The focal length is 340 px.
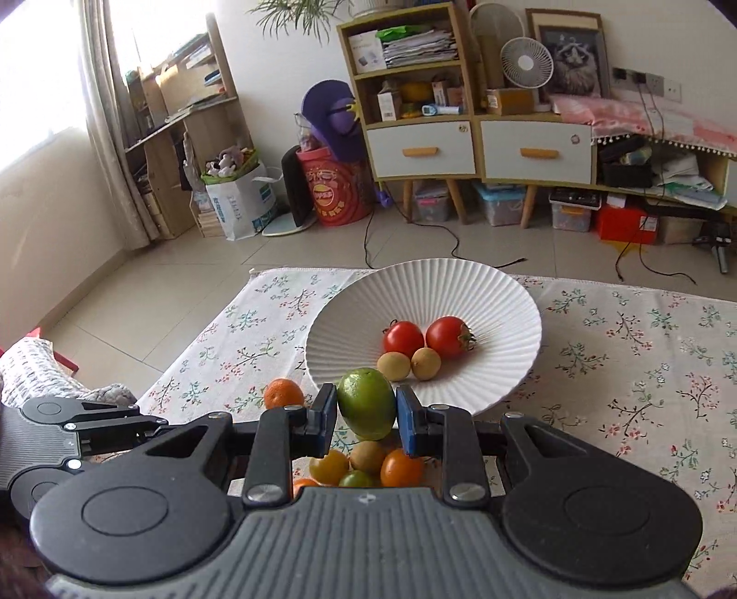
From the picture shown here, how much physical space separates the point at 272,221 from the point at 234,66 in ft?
2.807

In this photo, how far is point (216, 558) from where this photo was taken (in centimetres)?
3.8

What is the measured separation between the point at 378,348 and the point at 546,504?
0.274m

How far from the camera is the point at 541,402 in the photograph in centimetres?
24.7

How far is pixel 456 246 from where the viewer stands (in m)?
1.068

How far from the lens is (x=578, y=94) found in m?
0.840

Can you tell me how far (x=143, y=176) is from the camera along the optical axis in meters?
1.688

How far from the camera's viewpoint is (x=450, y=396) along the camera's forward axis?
0.799 feet

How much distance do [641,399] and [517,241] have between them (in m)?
0.909

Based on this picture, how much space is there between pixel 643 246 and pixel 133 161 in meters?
2.613

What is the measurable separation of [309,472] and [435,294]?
0.694ft

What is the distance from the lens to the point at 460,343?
0.277 metres

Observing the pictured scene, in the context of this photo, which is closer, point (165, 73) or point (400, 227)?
point (400, 227)

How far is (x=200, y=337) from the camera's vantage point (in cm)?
43.0

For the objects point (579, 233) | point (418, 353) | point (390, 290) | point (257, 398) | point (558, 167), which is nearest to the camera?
point (418, 353)

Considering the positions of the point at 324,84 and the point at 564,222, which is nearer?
the point at 564,222

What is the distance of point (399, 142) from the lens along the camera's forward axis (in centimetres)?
102.9

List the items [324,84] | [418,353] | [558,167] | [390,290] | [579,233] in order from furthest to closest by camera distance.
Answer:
[324,84] → [579,233] → [558,167] → [390,290] → [418,353]

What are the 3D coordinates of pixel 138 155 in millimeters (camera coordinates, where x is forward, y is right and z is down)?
(1642, -1429, -991)

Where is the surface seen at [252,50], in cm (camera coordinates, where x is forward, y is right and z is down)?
(118.2, -52.4, -121.8)

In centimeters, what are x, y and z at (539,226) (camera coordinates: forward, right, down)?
(107.3, 61.4, -30.7)

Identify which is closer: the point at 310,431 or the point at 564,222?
the point at 310,431

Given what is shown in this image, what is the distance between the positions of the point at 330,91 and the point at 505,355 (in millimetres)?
1230
